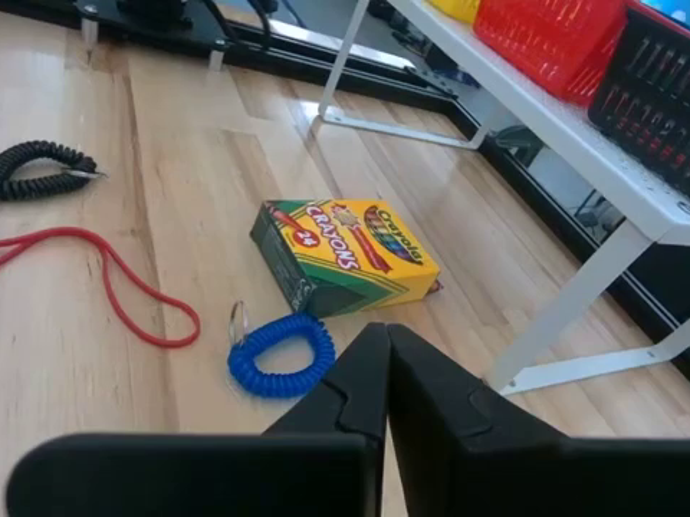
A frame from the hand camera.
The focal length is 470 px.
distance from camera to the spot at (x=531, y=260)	41.4 cm
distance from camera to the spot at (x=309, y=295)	24.6 cm
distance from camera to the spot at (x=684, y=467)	3.4 cm
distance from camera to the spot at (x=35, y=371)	18.4 cm
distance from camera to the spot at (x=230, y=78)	44.8 cm
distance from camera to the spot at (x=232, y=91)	42.9 cm
